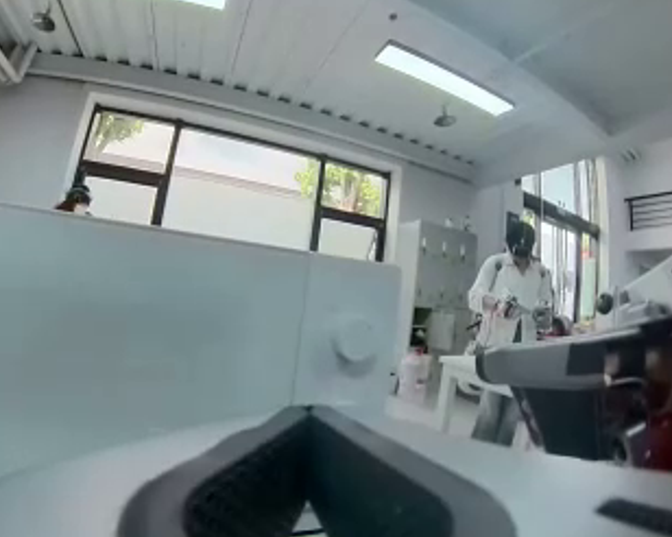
(1) Could you estimate how far the round white knob @ [356, 339] is from the camera in metres? Number only.
Solution: 0.3
(2) Need to know how much deeper point [548, 132] is than the spot @ [105, 335]. [metres] Number only.
Solution: 2.9
(3) Need depth of point [57, 352] from the camera. [metres] Number only.
Solution: 0.2
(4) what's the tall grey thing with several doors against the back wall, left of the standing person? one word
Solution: lockers
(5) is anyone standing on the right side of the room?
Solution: Yes, someone in a white top and dark headwear is standing there.
(6) Is it point [468, 232] or point [75, 142] that's farther from the camera?
Solution: point [468, 232]
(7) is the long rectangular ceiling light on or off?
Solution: on
